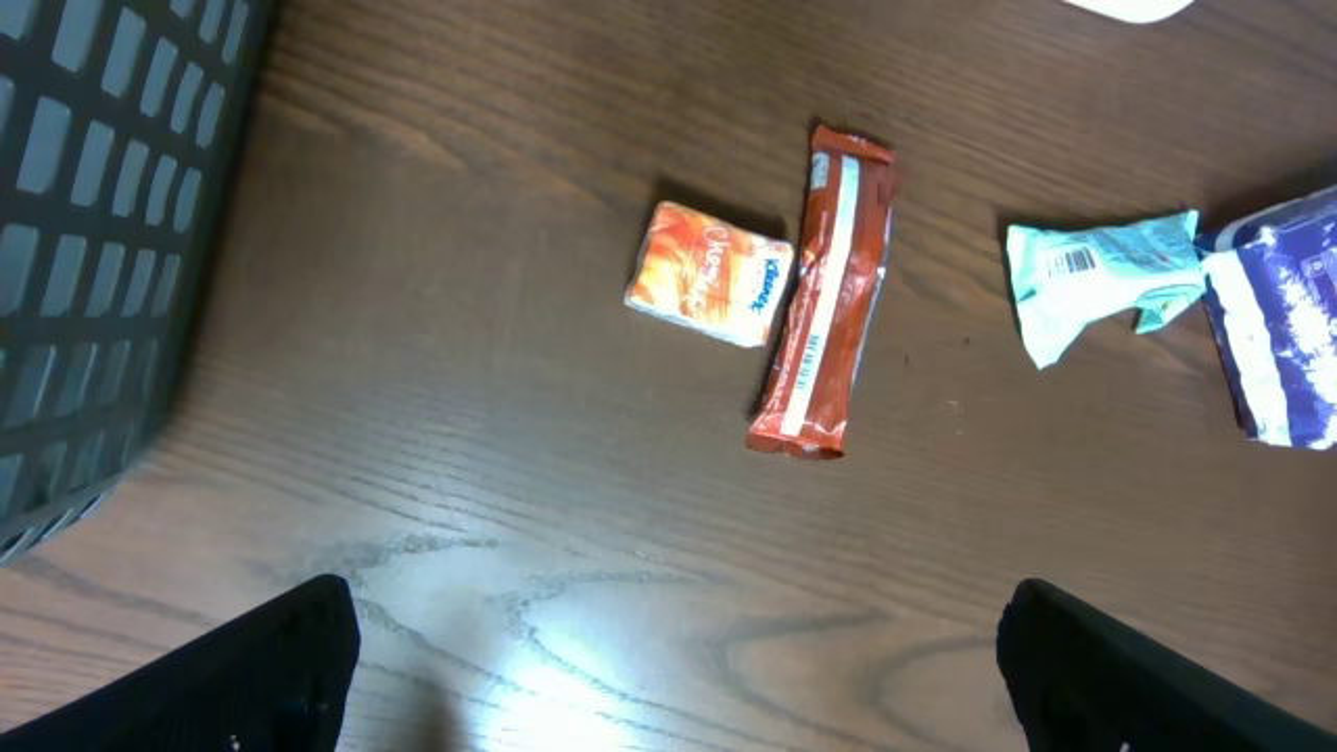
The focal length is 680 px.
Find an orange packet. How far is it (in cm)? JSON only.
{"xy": [801, 420], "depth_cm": 34.8}
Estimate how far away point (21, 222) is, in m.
0.194
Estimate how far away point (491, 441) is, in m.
0.354
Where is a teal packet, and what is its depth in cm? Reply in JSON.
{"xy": [1089, 272], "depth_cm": 36.4}
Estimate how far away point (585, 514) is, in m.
0.363
